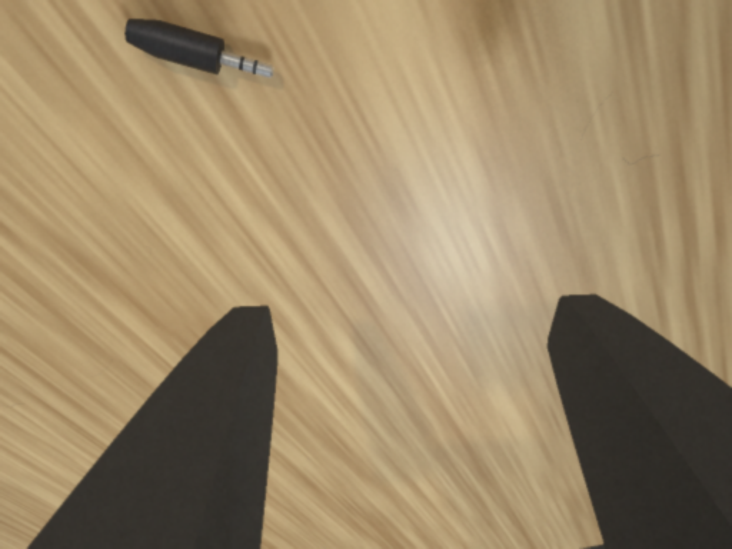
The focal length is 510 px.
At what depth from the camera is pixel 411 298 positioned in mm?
190

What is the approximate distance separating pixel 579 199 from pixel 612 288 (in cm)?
4.3

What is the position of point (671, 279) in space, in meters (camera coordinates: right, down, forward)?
(0.110, 0.002, 0.183)

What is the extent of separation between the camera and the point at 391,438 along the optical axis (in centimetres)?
24.6

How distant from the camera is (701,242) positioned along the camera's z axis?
173 mm

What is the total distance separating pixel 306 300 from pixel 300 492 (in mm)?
142

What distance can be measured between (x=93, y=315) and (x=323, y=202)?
0.345 feet

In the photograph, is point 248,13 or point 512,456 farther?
point 512,456

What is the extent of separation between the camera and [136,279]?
18.5 centimetres

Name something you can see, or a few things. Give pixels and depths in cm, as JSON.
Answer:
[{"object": "plug", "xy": [189, 47], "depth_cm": 12.7}]

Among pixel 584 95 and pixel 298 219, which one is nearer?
pixel 584 95

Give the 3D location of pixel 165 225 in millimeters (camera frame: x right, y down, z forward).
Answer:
(-68, -17, 170)

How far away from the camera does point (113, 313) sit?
19.6 cm

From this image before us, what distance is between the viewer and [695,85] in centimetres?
14.0

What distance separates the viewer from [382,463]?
0.261 metres

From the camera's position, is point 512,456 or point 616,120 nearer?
point 616,120

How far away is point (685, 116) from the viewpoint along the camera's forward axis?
14.6cm

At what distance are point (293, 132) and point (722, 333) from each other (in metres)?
0.182
